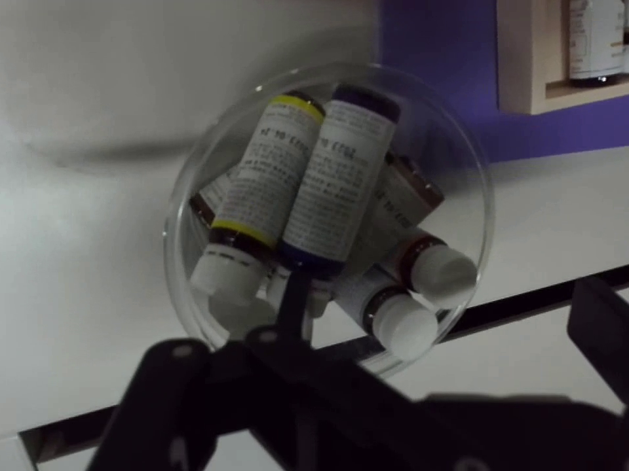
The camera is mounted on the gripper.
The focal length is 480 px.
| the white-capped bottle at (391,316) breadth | 0.021 m |
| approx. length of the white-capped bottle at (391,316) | 0.039 m |
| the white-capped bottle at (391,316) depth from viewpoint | 0.173 m |
